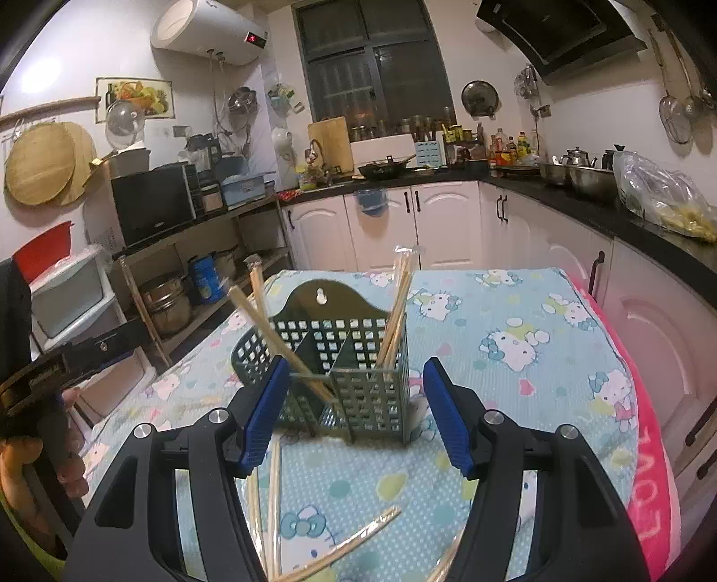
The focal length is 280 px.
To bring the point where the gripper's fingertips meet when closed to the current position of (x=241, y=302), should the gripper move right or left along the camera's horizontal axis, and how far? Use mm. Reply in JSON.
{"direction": "left", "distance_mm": 104}

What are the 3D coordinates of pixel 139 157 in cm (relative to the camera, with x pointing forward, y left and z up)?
(66.9, 78.9, 50.1)

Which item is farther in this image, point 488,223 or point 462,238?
point 462,238

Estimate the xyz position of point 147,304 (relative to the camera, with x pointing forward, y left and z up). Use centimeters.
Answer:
(79.0, 76.1, -3.4)

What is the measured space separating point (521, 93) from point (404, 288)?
207.1 centimetres

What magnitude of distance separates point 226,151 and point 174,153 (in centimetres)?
49.6

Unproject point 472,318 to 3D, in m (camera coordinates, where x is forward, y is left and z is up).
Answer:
(0.435, -0.197, -0.039)

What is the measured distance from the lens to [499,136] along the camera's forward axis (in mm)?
1395

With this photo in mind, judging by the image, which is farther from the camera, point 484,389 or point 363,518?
point 484,389

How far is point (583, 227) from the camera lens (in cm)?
44.1

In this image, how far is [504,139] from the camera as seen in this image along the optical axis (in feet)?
4.58

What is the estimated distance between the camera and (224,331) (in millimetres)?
551

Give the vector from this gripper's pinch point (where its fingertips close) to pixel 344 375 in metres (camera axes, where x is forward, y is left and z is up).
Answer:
(0.103, 0.011, -0.033)

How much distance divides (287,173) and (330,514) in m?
2.17

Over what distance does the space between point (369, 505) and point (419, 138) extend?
7.102 ft

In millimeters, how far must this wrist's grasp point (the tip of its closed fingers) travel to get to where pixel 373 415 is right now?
147

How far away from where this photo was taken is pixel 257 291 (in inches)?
12.43

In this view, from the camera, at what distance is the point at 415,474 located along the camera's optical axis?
0.722ft

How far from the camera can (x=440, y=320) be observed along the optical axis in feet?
1.48

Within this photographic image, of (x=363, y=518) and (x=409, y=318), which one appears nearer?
(x=363, y=518)

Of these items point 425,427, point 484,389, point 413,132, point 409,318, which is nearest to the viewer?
point 425,427

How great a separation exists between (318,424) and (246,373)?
0.319 feet

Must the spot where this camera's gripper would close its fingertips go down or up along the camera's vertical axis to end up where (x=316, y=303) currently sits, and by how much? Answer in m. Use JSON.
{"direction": "up", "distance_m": 0.027}

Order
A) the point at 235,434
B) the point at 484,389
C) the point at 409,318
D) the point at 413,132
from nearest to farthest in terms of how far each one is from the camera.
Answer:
the point at 235,434 < the point at 484,389 < the point at 409,318 < the point at 413,132

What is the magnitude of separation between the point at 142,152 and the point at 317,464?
3.628 feet

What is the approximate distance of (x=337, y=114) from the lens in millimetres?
1958

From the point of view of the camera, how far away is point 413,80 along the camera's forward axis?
1.66 meters
